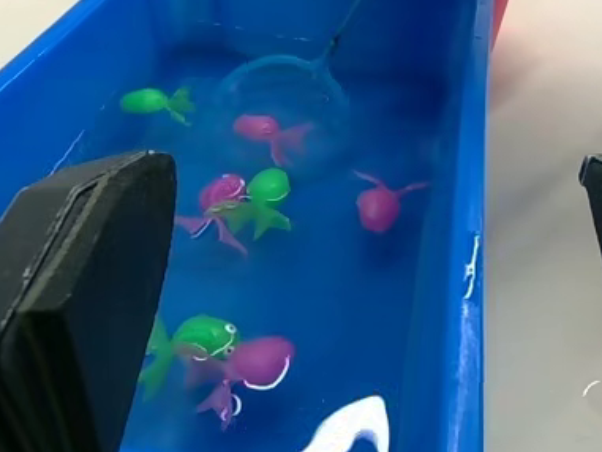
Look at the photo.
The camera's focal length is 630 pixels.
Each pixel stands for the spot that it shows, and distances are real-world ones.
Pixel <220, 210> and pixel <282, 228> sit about 2.8 cm from each other.
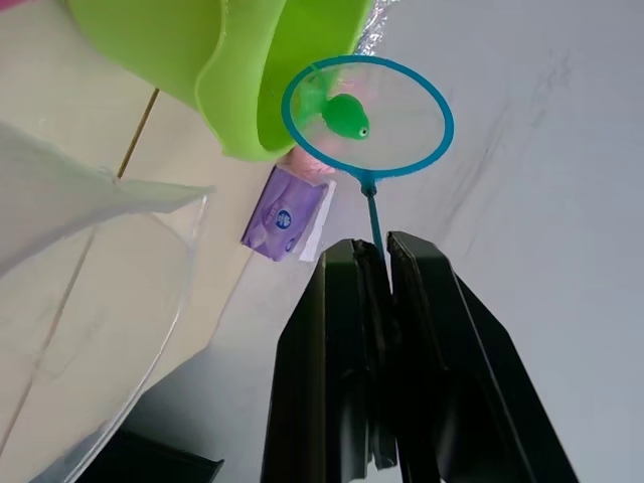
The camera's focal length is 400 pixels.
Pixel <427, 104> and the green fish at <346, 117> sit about 4.3 cm from each other.
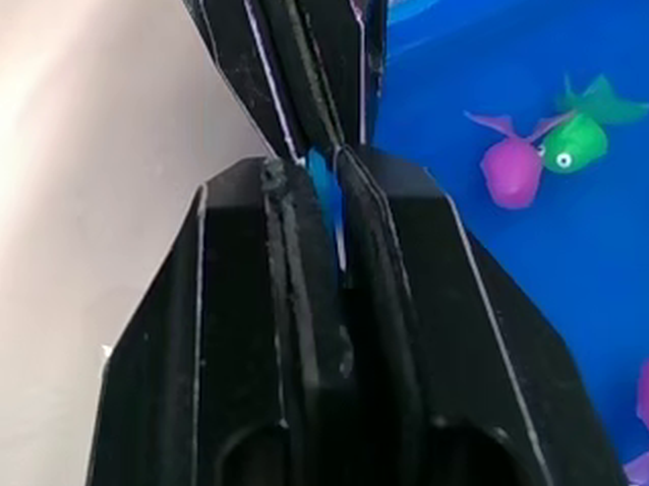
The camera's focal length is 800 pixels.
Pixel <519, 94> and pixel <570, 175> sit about 3.4 cm from each other.
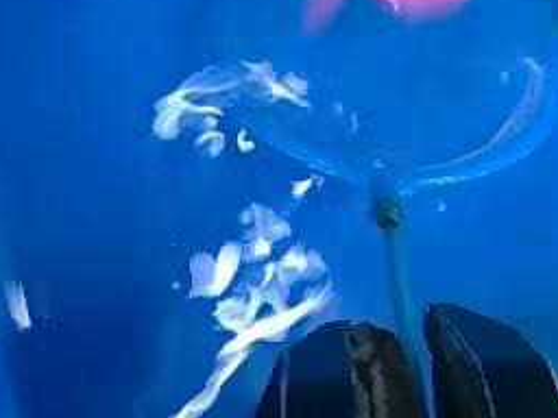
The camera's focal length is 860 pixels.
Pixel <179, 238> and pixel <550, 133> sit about 8.6 cm from each other.
